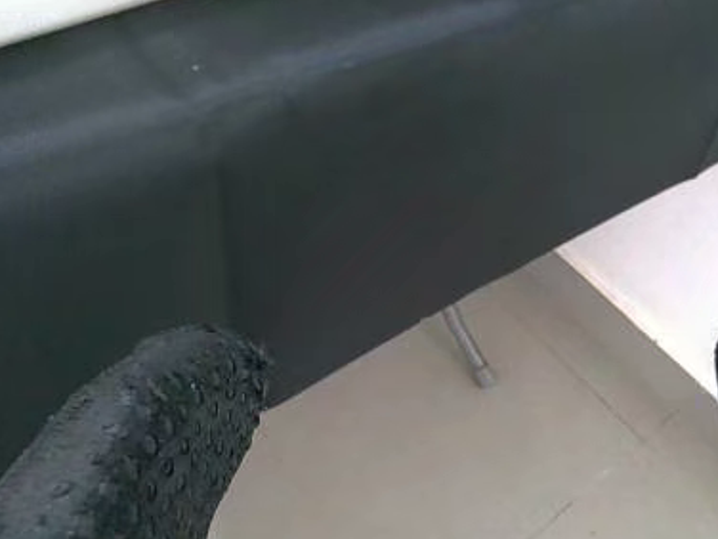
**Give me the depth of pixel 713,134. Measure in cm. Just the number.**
34.3

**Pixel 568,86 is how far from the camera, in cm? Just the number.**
25.4

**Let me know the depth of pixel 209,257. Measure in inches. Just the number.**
8.0

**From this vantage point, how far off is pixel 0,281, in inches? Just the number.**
6.7

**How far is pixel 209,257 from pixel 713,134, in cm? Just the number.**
25.0

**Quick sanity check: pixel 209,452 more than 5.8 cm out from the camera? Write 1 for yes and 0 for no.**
1

